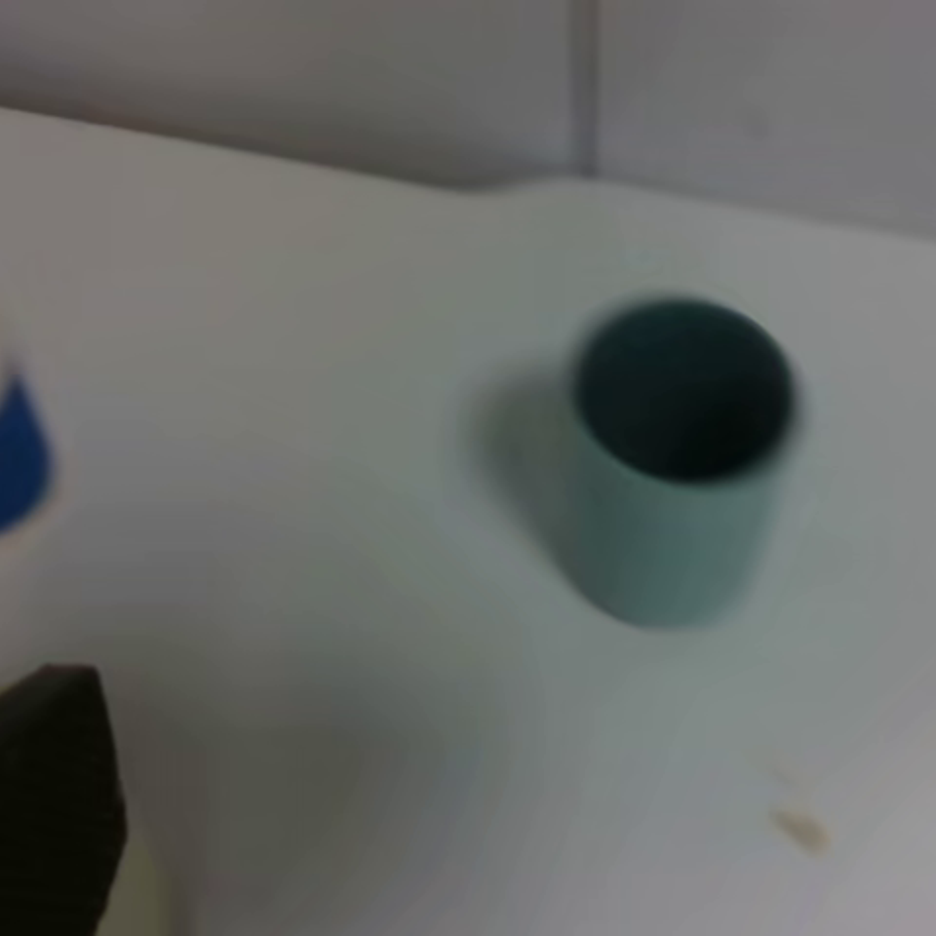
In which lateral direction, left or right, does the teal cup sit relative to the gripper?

right

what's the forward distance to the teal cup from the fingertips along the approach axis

0.262 m

